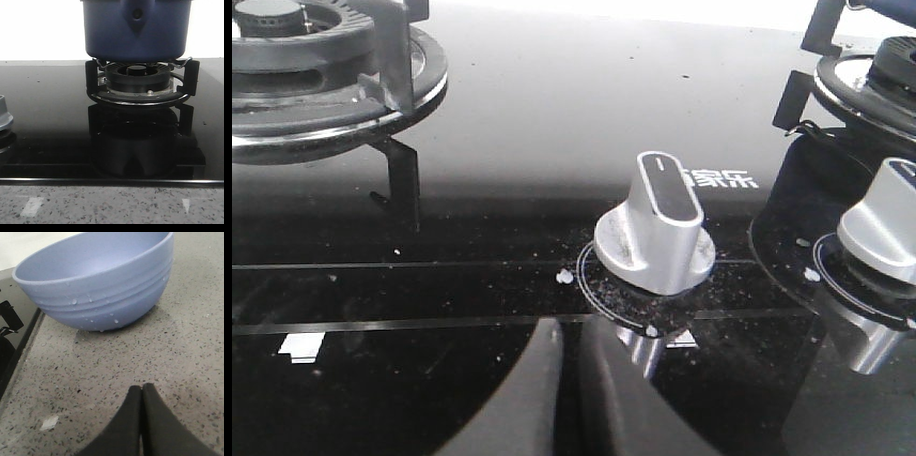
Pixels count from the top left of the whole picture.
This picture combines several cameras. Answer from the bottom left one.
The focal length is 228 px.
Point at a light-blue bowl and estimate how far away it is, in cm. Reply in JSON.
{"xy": [98, 276], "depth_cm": 15.6}
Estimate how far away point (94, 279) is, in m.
0.16
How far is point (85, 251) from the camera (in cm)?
26.8
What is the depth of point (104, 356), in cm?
20.2
